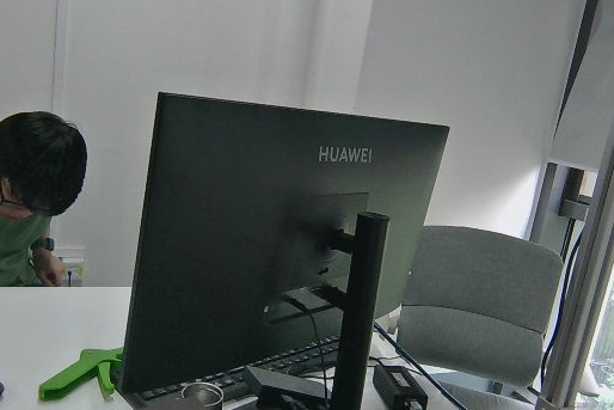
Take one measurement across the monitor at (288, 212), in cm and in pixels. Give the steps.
Real size ~ 31.3 cm
Endpoints: (269, 355), (303, 109)
Apparent size = sqrt((303 - 269)**2 + (355 - 109)**2) = 248 px
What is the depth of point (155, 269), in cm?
54.9
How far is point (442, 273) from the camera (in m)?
1.662
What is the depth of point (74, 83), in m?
2.167
